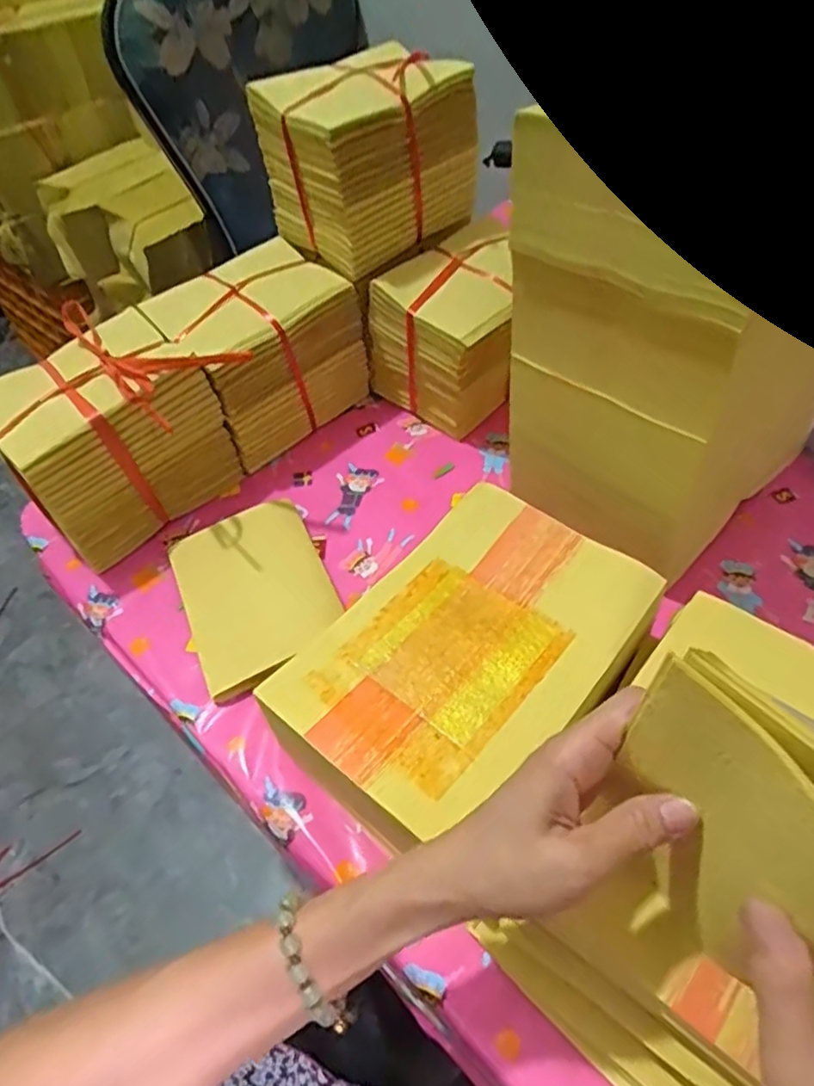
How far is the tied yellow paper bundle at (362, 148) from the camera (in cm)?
61.7
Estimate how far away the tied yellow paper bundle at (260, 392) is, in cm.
65.7
